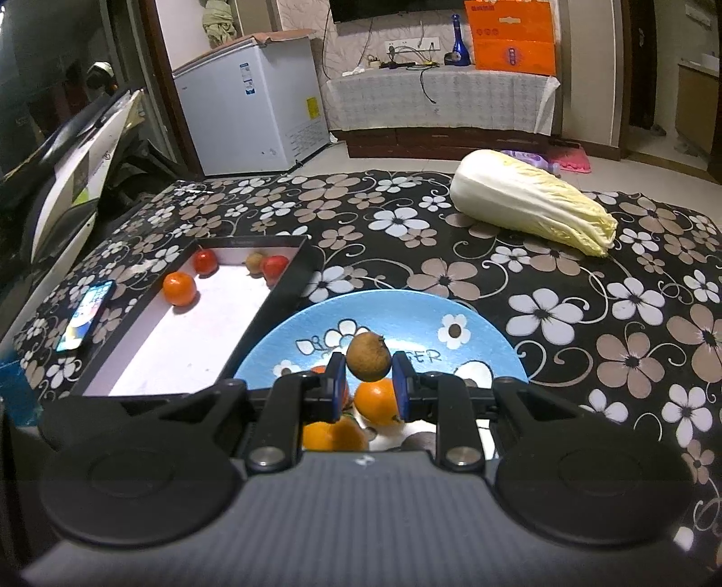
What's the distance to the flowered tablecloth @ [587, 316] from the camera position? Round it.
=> Close to 25 cm.
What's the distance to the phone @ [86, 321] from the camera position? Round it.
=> Close to 36 cm.
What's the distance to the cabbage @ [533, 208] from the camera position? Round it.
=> Close to 32 cm.
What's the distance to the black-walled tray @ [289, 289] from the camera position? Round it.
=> Close to 32 cm.
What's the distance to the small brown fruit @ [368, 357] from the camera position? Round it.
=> Close to 14 cm.
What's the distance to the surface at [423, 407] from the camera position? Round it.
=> Close to 9 cm.
